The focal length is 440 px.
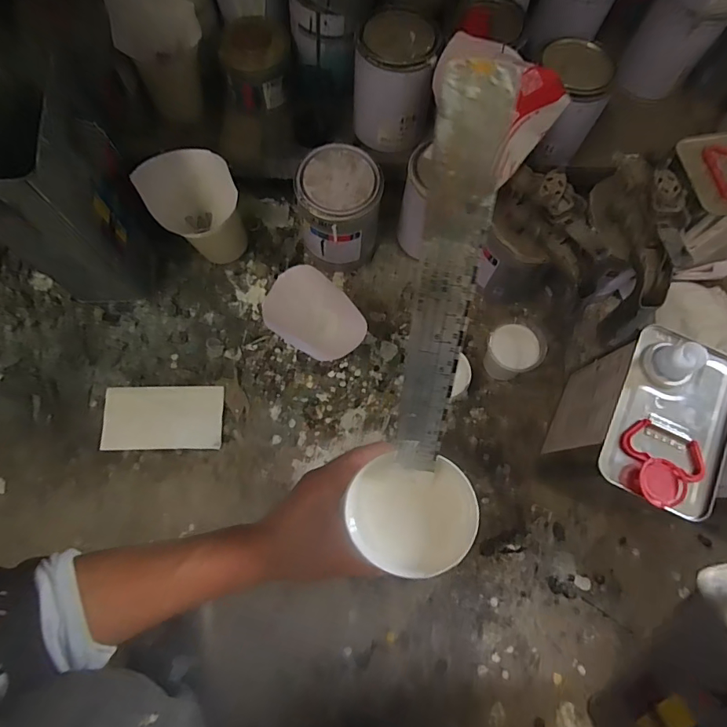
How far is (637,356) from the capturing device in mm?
456

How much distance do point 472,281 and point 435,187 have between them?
0.054 metres

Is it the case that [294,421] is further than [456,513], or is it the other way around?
[294,421]

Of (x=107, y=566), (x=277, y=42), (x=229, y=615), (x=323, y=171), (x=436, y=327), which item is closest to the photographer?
(x=436, y=327)

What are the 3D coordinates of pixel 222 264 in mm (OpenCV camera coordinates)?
(-204, -144, 641)

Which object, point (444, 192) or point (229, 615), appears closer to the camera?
point (444, 192)

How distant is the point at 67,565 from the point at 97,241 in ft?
1.178

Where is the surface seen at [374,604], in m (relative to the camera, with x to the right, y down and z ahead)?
(0.014, 0.288, 0.529)

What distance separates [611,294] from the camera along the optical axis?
24.85 inches

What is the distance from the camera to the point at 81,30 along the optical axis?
0.523 meters

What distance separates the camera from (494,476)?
571mm

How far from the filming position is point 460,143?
19.9 cm

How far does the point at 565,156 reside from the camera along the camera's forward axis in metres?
0.601

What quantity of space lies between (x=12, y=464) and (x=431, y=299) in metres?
0.591

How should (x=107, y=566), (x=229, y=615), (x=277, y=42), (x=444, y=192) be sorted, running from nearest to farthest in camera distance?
(x=444, y=192)
(x=107, y=566)
(x=229, y=615)
(x=277, y=42)

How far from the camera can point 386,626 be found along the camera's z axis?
0.523 metres

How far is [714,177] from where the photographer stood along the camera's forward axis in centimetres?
52.1

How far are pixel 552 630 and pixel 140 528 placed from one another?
0.511m

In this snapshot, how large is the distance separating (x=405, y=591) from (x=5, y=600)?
1.296ft

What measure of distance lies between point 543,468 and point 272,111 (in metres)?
0.614

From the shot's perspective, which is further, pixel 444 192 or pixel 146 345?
pixel 146 345

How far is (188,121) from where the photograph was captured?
663 mm

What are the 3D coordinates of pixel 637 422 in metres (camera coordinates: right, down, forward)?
(0.272, 0.059, 0.440)
